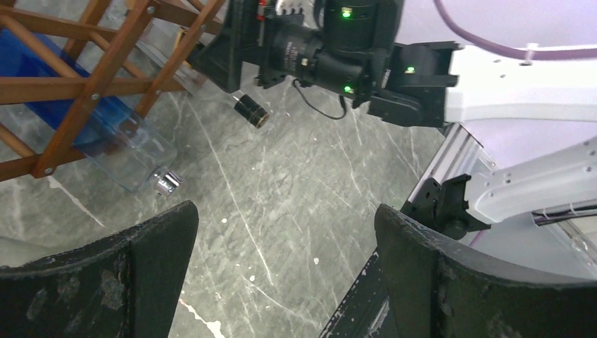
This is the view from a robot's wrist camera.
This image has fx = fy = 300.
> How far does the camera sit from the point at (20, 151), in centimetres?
About 32.3 centimetres
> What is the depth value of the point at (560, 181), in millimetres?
About 342 millimetres
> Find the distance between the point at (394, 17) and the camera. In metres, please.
About 0.252 metres
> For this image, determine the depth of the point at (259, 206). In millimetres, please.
About 487 millimetres
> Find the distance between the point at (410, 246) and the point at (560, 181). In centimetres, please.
About 35.6 centimetres
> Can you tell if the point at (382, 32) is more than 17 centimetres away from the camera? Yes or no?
Yes
